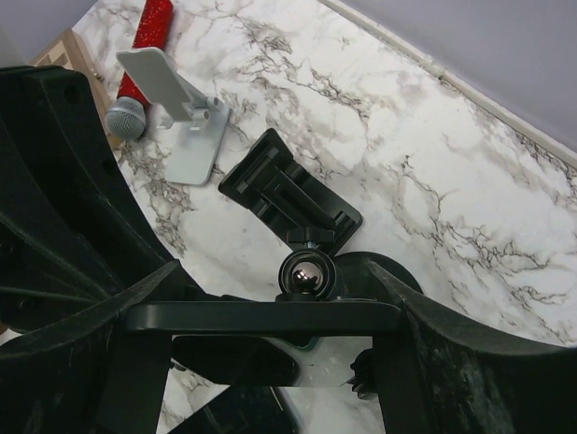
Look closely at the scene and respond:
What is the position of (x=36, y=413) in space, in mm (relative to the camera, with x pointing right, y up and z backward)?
(-44, -34, -63)

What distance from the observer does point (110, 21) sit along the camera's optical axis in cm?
63.5

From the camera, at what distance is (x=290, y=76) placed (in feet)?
1.451

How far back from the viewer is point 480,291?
296mm

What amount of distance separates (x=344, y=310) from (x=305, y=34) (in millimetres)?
445

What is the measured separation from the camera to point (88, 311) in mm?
96

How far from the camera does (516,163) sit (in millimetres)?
317

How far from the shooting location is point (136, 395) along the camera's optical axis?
0.333 feet

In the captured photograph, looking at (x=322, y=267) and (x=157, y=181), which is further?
(x=157, y=181)

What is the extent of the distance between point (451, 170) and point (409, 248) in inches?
3.22

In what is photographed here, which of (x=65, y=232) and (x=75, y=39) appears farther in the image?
(x=75, y=39)

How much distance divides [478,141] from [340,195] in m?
0.136

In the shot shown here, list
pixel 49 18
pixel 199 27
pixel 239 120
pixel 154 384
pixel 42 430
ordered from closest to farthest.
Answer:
pixel 42 430
pixel 154 384
pixel 239 120
pixel 199 27
pixel 49 18

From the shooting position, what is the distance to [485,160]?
0.327 metres

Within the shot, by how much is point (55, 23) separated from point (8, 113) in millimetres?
731

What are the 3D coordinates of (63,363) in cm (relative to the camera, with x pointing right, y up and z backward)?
(-4.4, -2.8, -7.0)

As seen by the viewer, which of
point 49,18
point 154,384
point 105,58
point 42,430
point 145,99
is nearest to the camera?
point 42,430

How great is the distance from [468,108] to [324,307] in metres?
0.333

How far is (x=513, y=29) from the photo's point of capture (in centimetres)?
28.1

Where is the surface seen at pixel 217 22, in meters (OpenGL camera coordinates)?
(-0.103, 0.279, -0.526)

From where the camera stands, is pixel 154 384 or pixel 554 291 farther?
pixel 554 291

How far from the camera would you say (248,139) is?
43.6cm

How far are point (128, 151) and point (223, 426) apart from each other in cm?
37.5
